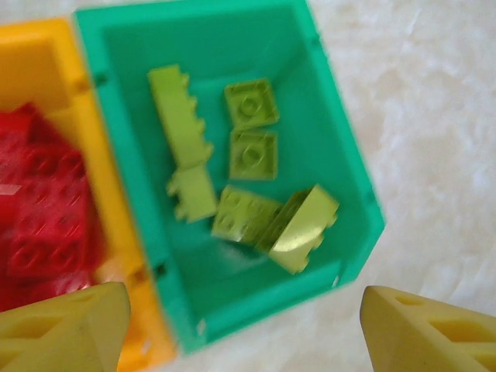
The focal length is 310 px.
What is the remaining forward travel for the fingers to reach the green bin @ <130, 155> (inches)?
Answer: 2.3 in
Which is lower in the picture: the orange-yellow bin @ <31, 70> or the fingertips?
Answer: the fingertips
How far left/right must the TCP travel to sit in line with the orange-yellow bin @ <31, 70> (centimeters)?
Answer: left: 10.6 cm
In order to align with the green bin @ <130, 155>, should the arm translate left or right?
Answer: left
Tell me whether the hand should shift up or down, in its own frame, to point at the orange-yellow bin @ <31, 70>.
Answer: up
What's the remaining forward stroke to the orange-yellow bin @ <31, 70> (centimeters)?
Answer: 8.9 cm
